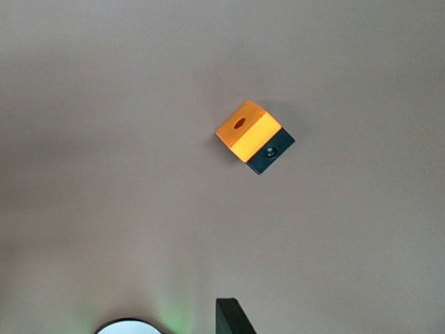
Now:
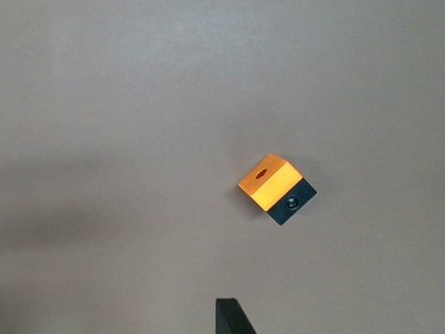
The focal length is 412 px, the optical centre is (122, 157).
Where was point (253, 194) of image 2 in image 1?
[232, 146]
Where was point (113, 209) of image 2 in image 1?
[90, 165]
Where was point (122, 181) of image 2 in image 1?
[97, 137]
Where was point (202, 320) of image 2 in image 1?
[183, 262]
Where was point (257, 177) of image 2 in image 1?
[236, 127]
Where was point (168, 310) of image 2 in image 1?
[151, 255]
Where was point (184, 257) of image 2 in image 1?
[164, 206]
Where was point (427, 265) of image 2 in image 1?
[393, 197]
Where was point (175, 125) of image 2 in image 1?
[149, 76]
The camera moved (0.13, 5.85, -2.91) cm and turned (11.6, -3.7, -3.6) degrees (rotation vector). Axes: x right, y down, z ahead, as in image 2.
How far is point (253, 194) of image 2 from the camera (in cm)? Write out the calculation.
In image 1: (232, 146)
Lens distortion: small
With the camera's turn undone = (232, 146) rotated by (-11.6, 3.7, 3.6) degrees = (261, 239)
Disparity in y = 239 - 194 = 45 px
Pixels from centre = 239 - 157 = 82 px
Depth = (focal length * move down - pixels from centre * move ahead) / disparity = (412 * 5.85 - 82 * (-2.91)) / 45 = (2410.2 - (-238.62)) / 45 = 2648.82 / 45 = 58.9 cm
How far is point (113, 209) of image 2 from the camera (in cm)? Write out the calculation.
In image 1: (90, 165)
Lens distortion: small
With the camera's turn undone = (90, 165) rotated by (-11.6, 3.7, 3.6) degrees = (113, 249)
Disparity in y = 249 - 209 = 40 px
Pixels from centre = 249 - 157 = 92 px
Depth = (focal length * move down - pixels from centre * move ahead) / disparity = (412 * 5.85 - 92 * (-2.91)) / 40 = (2410.2 - (-267.72)) / 40 = 2677.92 / 40 = 66.9 cm
